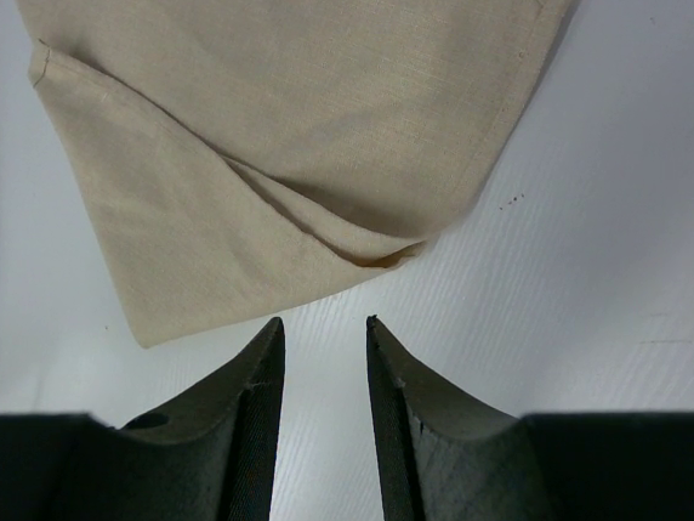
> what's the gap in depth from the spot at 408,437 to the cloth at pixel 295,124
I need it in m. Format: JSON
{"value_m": 0.211}
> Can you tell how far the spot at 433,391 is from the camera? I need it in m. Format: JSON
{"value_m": 0.090}
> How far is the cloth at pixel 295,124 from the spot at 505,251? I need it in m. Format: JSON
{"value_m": 0.141}
